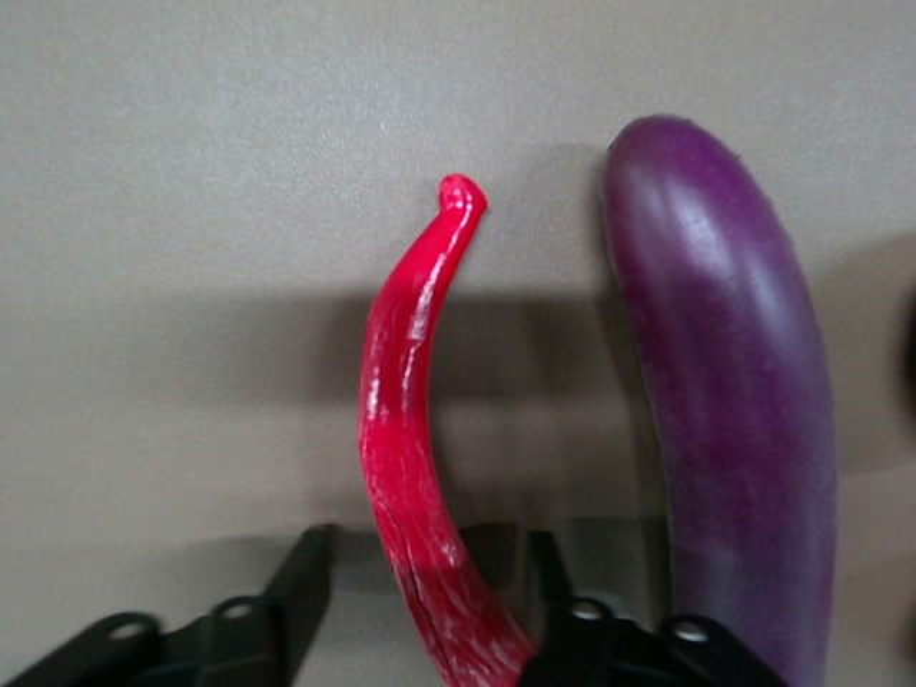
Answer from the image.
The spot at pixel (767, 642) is 33 mm above the table.
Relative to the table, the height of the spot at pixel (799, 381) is 34 mm.
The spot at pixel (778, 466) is 35 mm above the table.
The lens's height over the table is 141 mm.
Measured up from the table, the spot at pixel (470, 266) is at 0 mm.
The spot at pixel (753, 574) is 33 mm above the table.
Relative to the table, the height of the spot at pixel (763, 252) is 31 mm.
